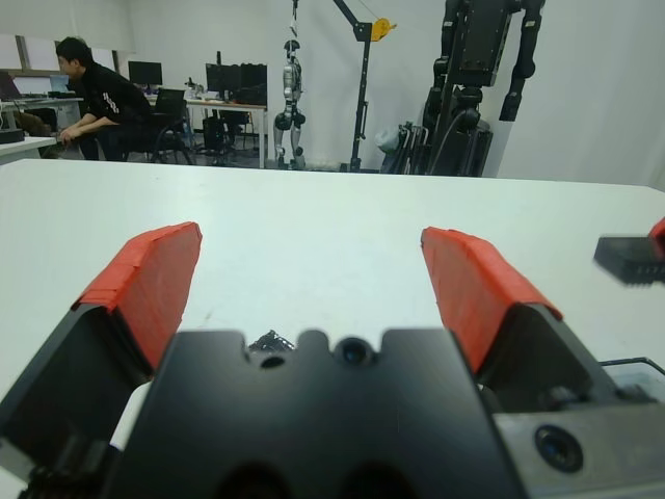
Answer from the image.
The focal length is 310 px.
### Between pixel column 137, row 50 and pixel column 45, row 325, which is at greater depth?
pixel column 137, row 50

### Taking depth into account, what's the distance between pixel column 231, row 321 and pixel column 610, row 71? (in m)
2.93

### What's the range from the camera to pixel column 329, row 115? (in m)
2.75

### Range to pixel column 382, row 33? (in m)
2.11

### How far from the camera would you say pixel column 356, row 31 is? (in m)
2.07

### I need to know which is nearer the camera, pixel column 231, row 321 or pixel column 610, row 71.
pixel column 231, row 321

